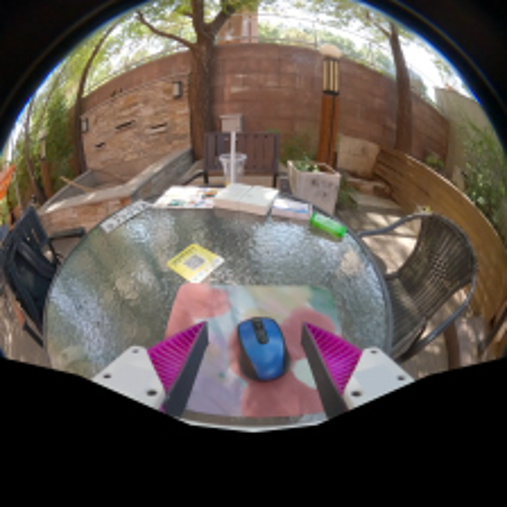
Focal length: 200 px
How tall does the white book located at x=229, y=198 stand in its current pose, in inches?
It stands 1.1 inches high.
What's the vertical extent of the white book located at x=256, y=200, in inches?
I'd say 1.0 inches.
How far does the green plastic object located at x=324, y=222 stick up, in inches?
I'd say 0.7 inches.
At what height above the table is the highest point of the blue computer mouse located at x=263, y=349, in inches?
Its top is 1.5 inches up.
